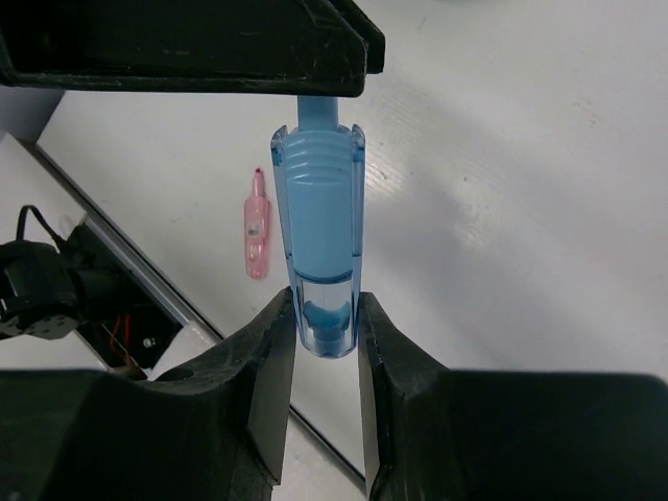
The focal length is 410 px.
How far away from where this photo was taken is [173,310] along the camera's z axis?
1.512 feet

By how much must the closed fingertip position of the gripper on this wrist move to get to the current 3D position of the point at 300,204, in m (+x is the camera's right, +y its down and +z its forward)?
(-0.006, -0.031, -0.033)

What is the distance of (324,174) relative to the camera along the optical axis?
111mm

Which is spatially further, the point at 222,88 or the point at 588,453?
the point at 222,88

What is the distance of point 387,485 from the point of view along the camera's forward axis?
0.231 ft

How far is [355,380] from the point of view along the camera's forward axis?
0.398 meters

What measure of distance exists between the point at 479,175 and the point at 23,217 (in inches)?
19.08

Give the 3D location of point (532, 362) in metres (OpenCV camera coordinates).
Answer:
(0.163, 0.099, 0.349)

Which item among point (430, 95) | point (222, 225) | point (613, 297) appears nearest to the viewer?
point (613, 297)

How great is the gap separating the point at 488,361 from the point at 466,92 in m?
0.247

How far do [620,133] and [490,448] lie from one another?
1.298 feet

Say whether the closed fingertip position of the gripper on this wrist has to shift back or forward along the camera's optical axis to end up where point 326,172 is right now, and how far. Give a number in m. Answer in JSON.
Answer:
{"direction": "back", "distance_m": 0.038}

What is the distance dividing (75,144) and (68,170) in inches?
1.41

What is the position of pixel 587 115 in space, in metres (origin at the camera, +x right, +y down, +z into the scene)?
(0.209, -0.113, 0.347)

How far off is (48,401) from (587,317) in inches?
15.12

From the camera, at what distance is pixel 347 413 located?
398 mm

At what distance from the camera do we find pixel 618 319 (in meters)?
0.331

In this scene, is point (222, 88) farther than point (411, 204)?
No

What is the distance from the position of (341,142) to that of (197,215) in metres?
0.392

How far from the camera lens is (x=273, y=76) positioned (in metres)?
0.098

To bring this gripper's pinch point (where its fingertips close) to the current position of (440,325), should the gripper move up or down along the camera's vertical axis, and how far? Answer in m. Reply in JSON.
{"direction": "down", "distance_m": 0.052}

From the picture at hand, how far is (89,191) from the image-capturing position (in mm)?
520

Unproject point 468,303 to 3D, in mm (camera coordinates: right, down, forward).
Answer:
(113, 50, 369)

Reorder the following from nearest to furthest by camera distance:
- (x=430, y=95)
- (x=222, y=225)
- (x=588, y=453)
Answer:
(x=588, y=453) → (x=430, y=95) → (x=222, y=225)

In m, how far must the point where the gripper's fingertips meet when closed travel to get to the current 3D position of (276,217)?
0.298

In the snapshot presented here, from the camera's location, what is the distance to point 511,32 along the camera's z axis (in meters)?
0.371

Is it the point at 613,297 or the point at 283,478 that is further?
the point at 283,478
